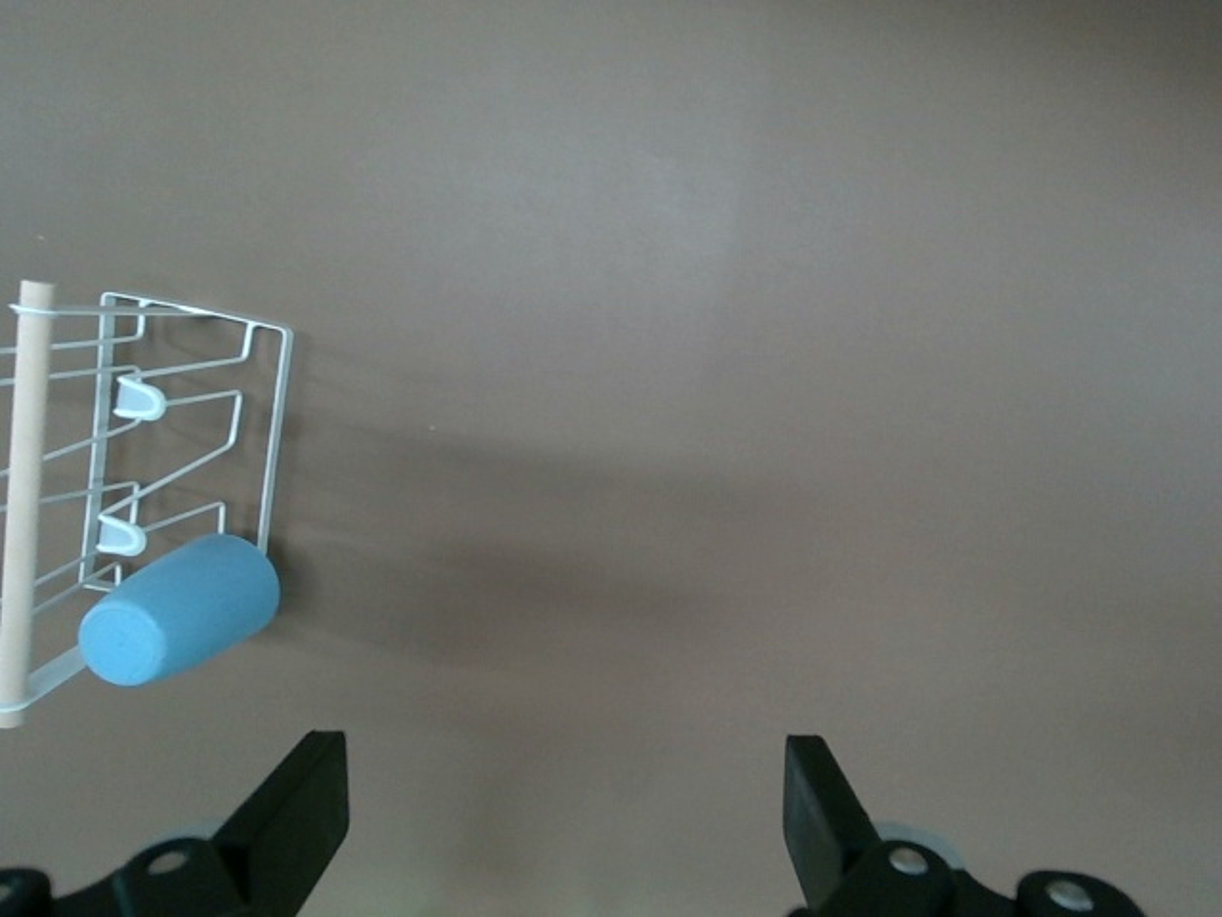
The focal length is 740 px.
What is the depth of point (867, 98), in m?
0.542
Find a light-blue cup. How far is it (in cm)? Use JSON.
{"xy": [205, 597], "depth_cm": 48.4}
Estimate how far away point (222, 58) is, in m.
0.523
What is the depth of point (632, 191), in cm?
55.1
